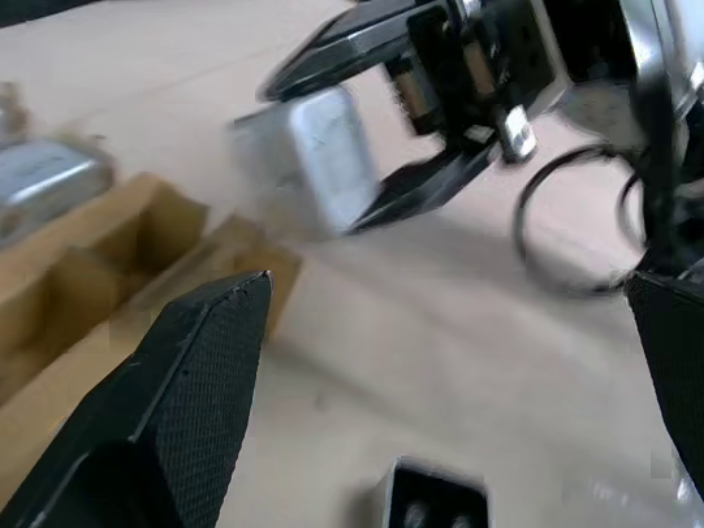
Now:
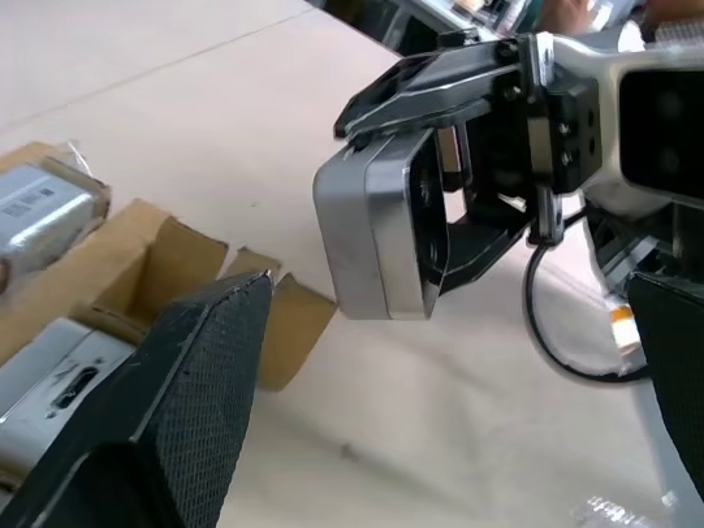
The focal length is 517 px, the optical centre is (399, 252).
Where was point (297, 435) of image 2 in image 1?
[273, 382]
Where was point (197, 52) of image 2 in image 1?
[246, 57]
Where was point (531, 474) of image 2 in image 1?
[519, 443]
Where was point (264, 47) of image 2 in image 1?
hidden
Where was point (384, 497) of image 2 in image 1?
[350, 445]
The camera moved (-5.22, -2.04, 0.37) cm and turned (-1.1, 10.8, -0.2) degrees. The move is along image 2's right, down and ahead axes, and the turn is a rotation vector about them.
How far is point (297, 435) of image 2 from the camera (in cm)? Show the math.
Match in image 1: (273, 382)
Lens distortion: small
Corrected for the turn = (273, 382) rotated by (1.1, -10.8, 0.2) degrees = (164, 379)
Parallax in x = 164 - 297 = -133 px
Pixels from centre = 164 - 399 = -235 px
Depth = (focal length * move right - pixels from centre * move ahead) / parallax = (517 * (-5.22) - (-235) * 0.37) / (-133) = (-2698.74 - (-86.95)) / (-133) = -2611.79 / (-133) = 19.6 cm
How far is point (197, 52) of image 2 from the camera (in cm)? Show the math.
Match in image 1: (246, 57)
Lens distortion: small
Corrected for the turn = (246, 57) rotated by (1.1, -10.8, 0.2) degrees = (131, 29)
Parallax in x = 131 - 197 = -66 px
Pixels from centre = 131 - 399 = -268 px
Depth = (focal length * move right - pixels from centre * move ahead) / parallax = (517 * (-5.22) - (-268) * 0.37) / (-66) = (-2698.74 - (-99.16)) / (-66) = -2599.58 / (-66) = 39.4 cm
